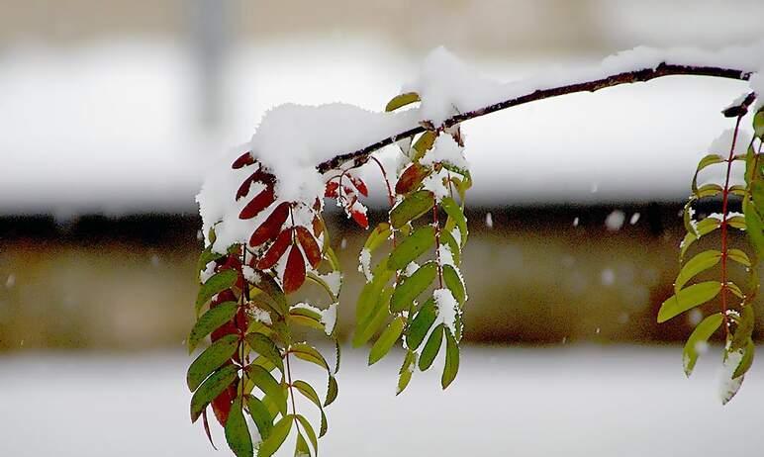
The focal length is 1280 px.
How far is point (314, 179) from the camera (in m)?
0.697
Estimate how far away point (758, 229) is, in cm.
67.9
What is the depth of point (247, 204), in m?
0.719
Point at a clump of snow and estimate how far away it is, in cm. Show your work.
Location: (727, 378)
Edge pixels: (724, 404), (734, 351)
Apparent size = √((734 − 724)² + (404 − 351)²) = 54 px
Real size ≈ 3.1 cm
Depth = focal length × real size ÷ apparent size = 1280 × 3.1 ÷ 54 = 73.5 cm
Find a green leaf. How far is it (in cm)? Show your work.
Location: (371, 295)
Edge pixels: (353, 343), (386, 259)
Apparent size = √((386 − 353)² + (343 − 259)²) = 90 px
Real size ≈ 5.3 cm
Depth = focal length × real size ÷ apparent size = 1280 × 5.3 ÷ 90 = 75.4 cm
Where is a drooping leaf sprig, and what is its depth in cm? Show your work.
Location: (723, 256)
Edge pixels: (723, 402), (747, 96)
Apparent size = √((747 − 723)² + (402 − 96)²) = 307 px
Real size ≈ 18.0 cm
Depth = focal length × real size ÷ apparent size = 1280 × 18.0 ÷ 307 = 75.0 cm
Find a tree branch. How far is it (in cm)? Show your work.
Location: (542, 95)
Edge pixels: (317, 166), (750, 74)
Apparent size = √((750 − 317)² + (166 − 74)²) = 443 px
Real size ≈ 24.0 cm
Depth = focal length × real size ÷ apparent size = 1280 × 24.0 ÷ 443 = 69.3 cm
